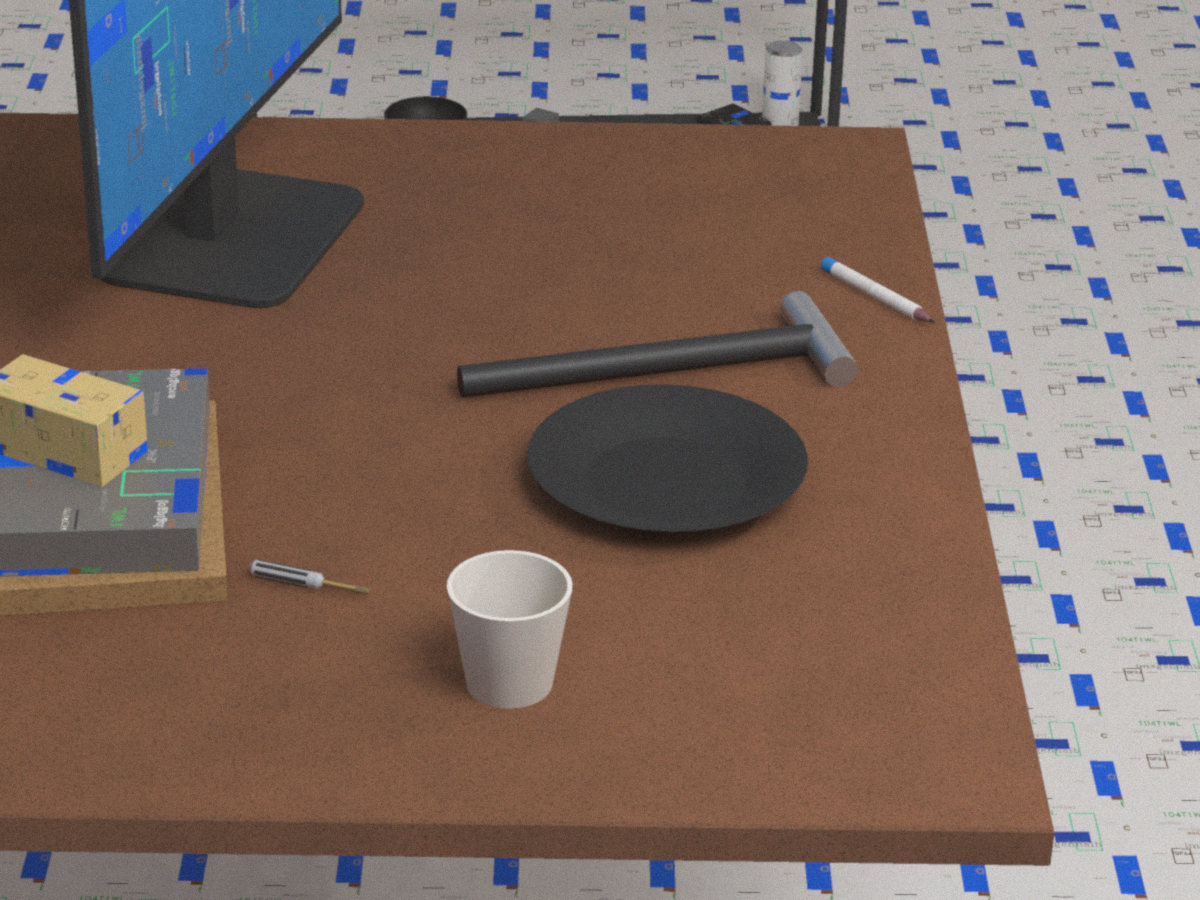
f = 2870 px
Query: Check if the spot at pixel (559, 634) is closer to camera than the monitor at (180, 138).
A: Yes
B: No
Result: A
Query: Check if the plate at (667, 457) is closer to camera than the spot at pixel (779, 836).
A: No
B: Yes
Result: A
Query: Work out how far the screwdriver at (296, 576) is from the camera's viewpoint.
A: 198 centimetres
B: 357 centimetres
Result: A
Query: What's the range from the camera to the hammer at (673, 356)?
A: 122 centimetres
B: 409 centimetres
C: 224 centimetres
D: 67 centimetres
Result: C
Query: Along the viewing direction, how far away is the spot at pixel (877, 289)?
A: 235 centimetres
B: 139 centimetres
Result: A
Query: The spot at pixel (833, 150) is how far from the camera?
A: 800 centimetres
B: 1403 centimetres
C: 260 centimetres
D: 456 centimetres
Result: C
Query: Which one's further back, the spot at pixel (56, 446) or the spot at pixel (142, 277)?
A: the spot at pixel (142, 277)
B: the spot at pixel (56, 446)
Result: A
